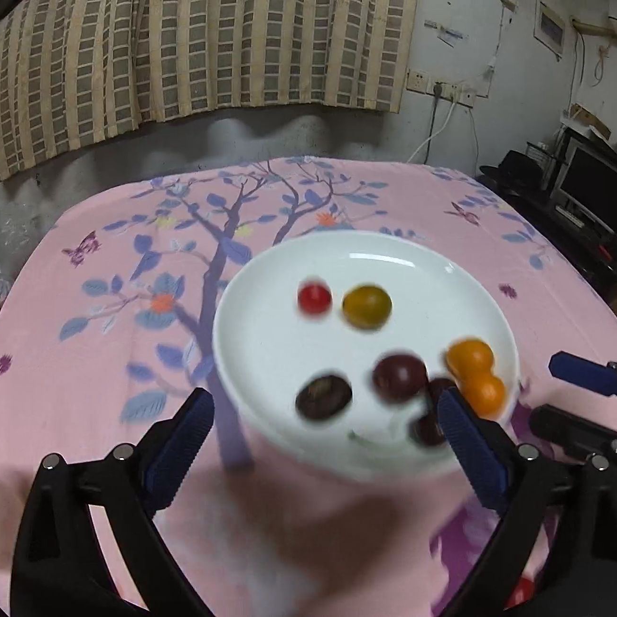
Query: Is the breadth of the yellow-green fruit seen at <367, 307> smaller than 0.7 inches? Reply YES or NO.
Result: NO.
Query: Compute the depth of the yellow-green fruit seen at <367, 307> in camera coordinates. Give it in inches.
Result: 9.2 inches.
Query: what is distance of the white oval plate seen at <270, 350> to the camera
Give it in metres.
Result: 0.230 metres.
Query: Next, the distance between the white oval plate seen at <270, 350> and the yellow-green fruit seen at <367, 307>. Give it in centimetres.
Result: 8.6 centimetres.
